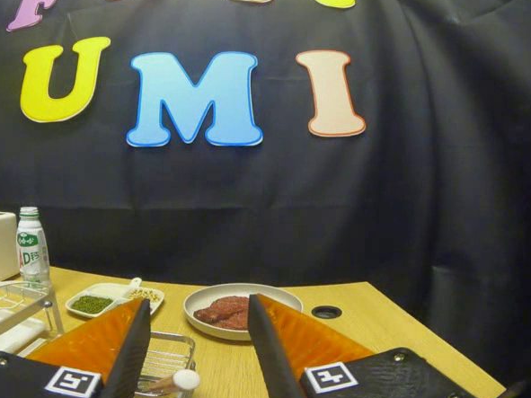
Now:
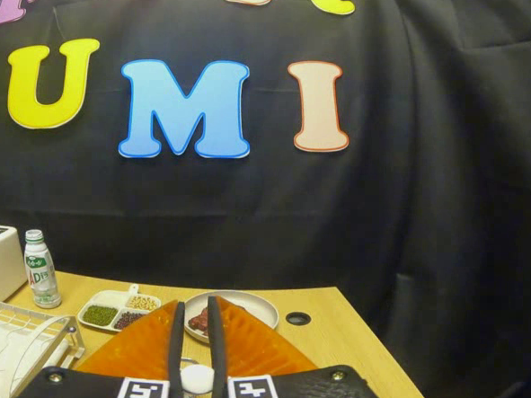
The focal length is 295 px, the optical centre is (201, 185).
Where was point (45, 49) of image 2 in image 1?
[58, 48]
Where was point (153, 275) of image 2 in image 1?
[164, 274]
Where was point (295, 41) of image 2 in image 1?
[300, 34]
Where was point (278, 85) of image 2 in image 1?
[287, 74]
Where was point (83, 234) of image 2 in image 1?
[90, 228]
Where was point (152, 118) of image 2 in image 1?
[161, 107]
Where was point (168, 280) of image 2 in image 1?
[180, 279]
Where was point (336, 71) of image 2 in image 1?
[344, 58]
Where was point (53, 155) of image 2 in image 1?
[62, 148]
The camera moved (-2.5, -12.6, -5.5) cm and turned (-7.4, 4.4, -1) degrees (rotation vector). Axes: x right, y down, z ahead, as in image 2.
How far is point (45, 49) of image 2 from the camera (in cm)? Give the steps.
In image 1: (58, 48)
Lens distortion: too large to triangulate
Depth by eye ≈ 72.0 cm
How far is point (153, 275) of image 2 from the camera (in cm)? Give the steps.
In image 1: (164, 274)
Lens distortion: too large to triangulate
Depth by eye ≈ 81.4 cm
